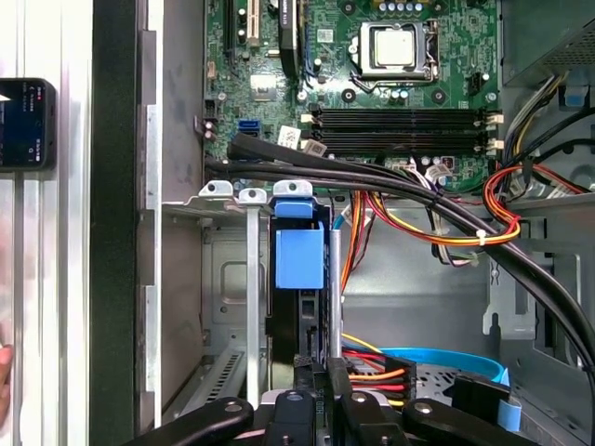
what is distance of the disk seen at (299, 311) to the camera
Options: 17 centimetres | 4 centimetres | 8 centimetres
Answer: 17 centimetres
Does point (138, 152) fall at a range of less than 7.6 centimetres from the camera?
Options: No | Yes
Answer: No
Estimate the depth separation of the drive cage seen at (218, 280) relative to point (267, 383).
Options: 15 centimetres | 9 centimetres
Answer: 15 centimetres
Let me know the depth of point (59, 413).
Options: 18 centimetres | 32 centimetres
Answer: 32 centimetres
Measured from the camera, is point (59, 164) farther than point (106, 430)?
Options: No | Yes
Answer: Yes
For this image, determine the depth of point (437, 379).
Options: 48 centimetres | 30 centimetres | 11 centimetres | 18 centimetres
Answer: 30 centimetres
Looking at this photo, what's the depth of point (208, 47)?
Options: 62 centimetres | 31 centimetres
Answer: 31 centimetres
